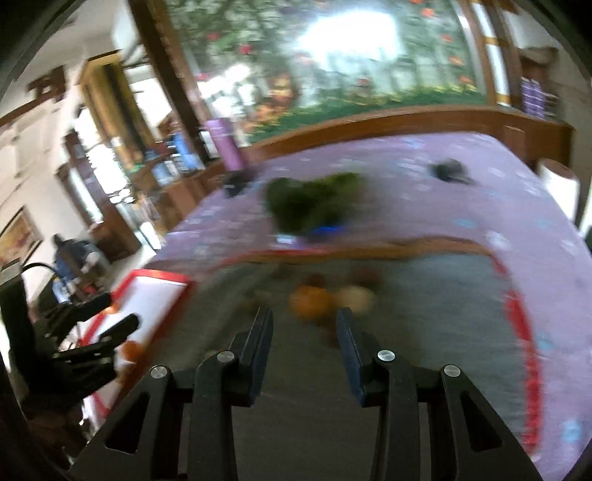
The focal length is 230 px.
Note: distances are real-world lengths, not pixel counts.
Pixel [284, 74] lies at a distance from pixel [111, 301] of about 1.396 metres.
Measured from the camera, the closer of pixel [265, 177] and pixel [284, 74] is pixel [265, 177].
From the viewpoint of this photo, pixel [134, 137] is 1.531 metres away.
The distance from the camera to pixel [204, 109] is 1.219 metres.
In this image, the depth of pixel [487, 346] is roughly 0.125 metres.
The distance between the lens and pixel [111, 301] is 0.192 metres.
